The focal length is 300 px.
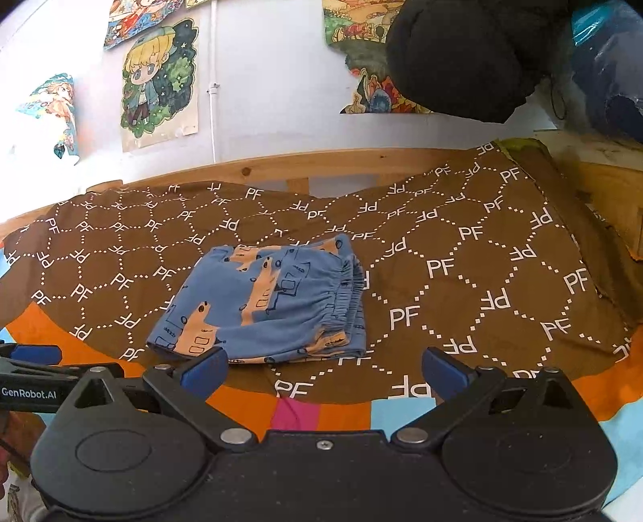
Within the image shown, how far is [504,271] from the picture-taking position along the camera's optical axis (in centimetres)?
28.5

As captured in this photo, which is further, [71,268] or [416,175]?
[416,175]

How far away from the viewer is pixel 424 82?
361 mm

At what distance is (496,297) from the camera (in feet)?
0.891

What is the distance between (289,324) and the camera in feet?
0.947

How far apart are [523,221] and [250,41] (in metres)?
0.695

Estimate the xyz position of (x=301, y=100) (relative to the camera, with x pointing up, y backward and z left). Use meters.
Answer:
(0.397, -0.597, 0.055)

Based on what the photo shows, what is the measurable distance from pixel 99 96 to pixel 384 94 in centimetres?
82.1

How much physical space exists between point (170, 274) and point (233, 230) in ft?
0.482

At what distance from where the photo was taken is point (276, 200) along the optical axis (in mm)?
587

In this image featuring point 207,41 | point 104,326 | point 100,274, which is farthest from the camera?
point 207,41

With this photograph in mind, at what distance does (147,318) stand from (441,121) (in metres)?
0.693

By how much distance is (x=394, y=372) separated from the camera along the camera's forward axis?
0.779 ft

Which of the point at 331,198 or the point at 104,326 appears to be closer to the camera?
the point at 104,326

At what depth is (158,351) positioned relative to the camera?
0.899ft

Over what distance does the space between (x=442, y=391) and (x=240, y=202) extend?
54.8 centimetres

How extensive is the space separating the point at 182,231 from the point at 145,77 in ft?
1.682

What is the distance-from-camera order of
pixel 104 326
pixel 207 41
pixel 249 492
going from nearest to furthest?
pixel 249 492 → pixel 104 326 → pixel 207 41

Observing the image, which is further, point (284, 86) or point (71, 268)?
point (284, 86)

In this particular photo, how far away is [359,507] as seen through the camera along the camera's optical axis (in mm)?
38

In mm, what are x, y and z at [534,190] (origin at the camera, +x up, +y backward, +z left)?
(118, -332, -289)

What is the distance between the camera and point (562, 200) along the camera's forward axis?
0.310 metres

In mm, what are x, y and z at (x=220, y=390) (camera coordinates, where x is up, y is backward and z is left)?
(-99, -236, 92)
